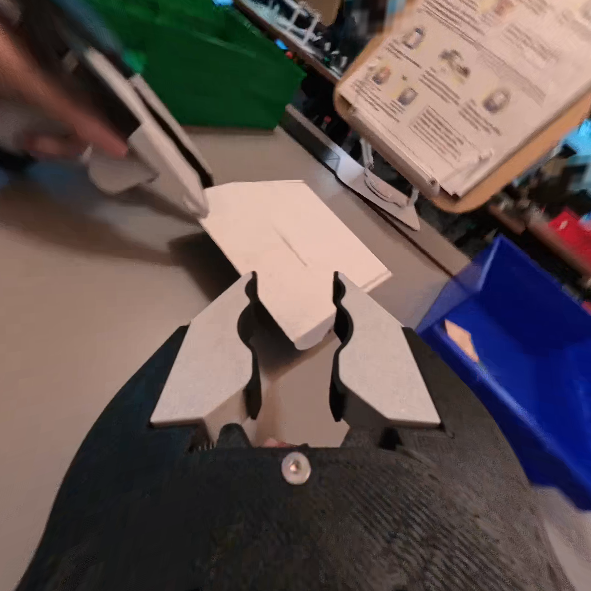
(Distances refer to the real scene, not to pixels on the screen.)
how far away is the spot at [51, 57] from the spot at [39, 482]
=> 8.3 in
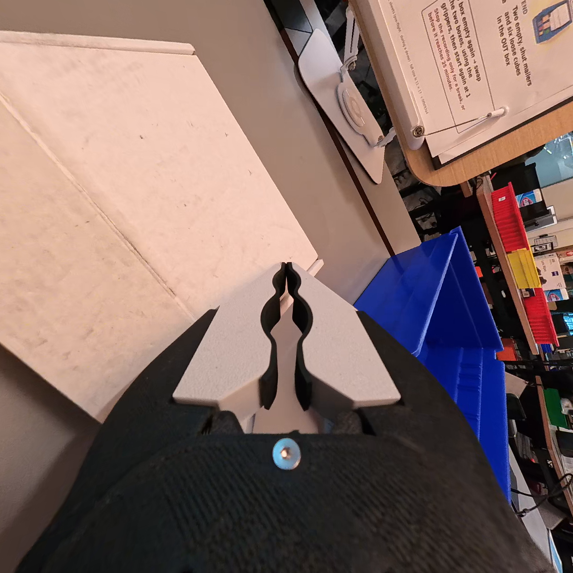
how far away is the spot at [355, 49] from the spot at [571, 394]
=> 146.9 in
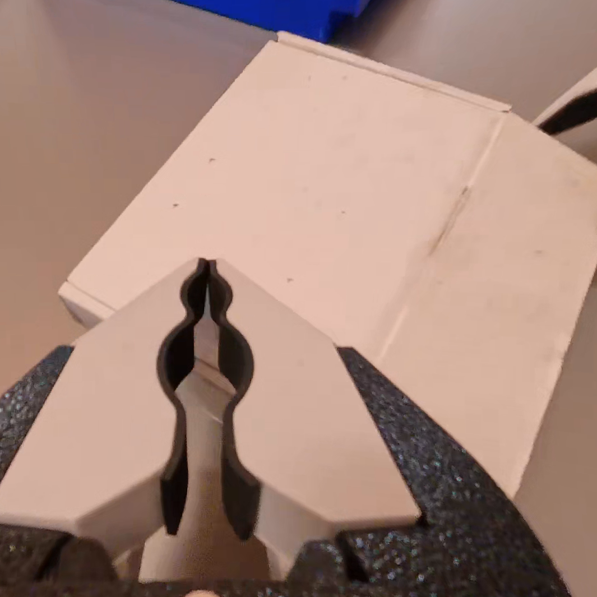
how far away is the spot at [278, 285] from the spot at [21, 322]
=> 5.1 in
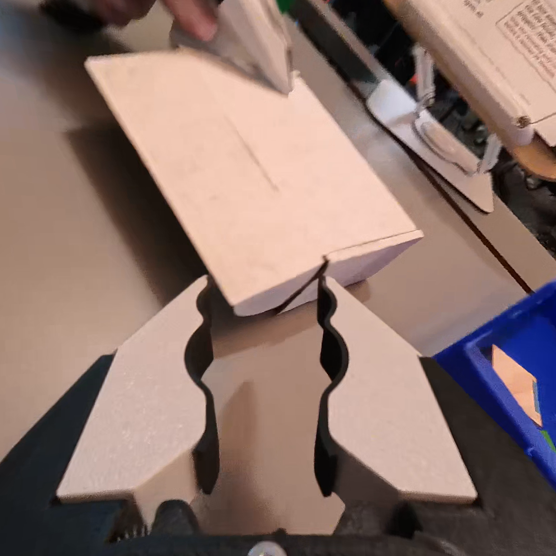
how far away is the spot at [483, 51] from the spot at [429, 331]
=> 12.0 in
